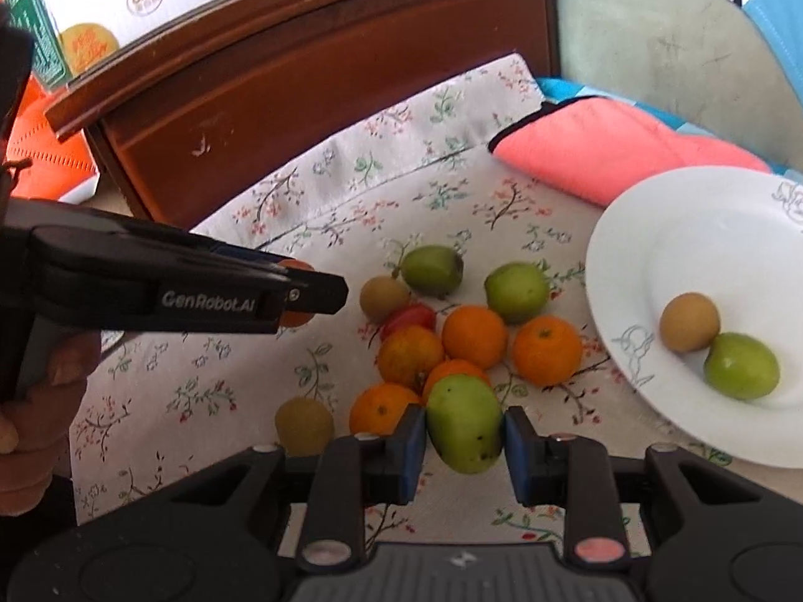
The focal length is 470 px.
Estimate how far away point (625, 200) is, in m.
0.263
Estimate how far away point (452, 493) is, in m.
0.185
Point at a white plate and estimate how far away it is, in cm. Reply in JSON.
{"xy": [792, 274], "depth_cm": 22.1}
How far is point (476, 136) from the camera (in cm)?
39.0
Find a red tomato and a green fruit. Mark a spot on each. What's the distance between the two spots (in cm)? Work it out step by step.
Red tomato: at (414, 313), depth ~ 23.2 cm
Green fruit: at (740, 367), depth ~ 17.2 cm
Offset across the image ~ 14.5 cm
Depth offset = 23.2 - 17.2 = 6.0 cm
Distance = sqrt(offset across the image**2 + depth offset**2) = sqrt(14.5**2 + 6.0**2) = 15.7 cm
